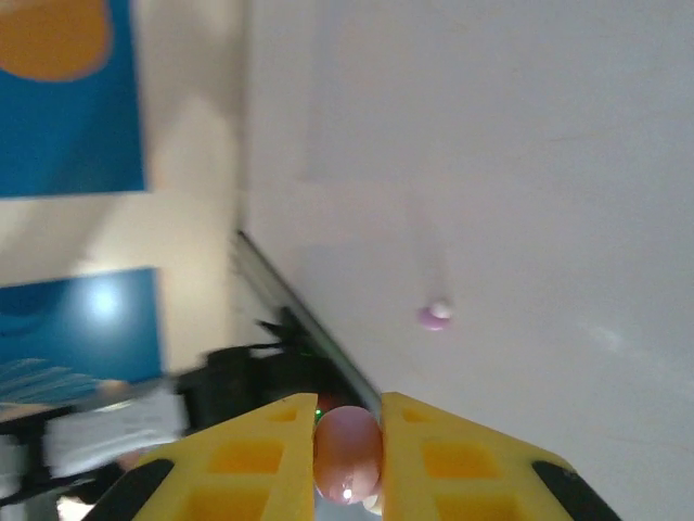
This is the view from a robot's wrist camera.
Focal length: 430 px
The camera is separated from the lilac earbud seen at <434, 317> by thirty centimetres.
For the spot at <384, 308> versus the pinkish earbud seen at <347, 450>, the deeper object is the spot at <384, 308>.
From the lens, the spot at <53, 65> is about fifty centimetres away.
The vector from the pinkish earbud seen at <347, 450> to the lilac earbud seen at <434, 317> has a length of twenty-three centimetres.
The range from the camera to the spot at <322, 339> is forty-eight centimetres.
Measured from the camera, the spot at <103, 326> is sixty-seven centimetres away.
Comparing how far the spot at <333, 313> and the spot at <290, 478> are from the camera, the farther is the spot at <333, 313>.
